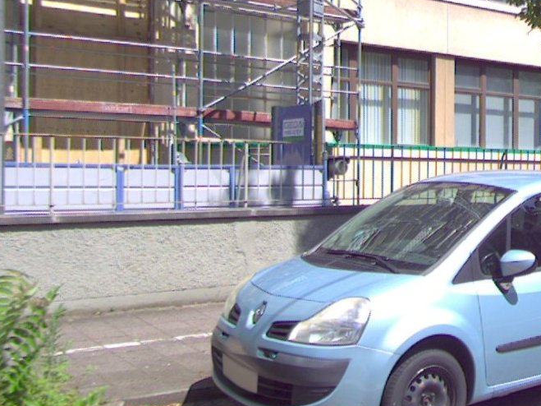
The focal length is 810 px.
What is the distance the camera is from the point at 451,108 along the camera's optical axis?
22036mm

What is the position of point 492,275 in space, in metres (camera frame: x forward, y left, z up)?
(4.89, -1.37, -0.44)

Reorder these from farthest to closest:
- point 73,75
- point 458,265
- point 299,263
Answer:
point 73,75, point 299,263, point 458,265

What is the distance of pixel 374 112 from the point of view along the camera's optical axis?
845 inches

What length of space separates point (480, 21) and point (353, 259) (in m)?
18.8

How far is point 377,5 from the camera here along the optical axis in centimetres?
2072

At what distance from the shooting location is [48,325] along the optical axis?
26.3ft

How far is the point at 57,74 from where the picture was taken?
45.1ft

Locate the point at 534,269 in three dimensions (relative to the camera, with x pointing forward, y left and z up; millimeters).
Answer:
(5081, -1693, -421)

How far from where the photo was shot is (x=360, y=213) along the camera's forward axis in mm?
6088

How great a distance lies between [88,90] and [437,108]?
1039cm

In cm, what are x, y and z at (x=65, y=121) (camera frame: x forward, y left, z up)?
(1446, 325, 131)

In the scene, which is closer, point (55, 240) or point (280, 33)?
point (55, 240)

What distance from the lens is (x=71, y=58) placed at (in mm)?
14481

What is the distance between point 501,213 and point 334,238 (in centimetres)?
128

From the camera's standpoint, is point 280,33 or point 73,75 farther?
point 280,33

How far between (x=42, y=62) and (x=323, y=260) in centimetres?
1008

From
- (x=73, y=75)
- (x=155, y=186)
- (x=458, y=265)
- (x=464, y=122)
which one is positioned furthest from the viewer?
(x=464, y=122)

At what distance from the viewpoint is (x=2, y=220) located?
808cm

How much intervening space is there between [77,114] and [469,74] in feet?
42.7

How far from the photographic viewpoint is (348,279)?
4.84m

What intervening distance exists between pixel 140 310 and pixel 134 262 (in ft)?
1.54

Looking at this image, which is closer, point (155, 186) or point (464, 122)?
point (155, 186)
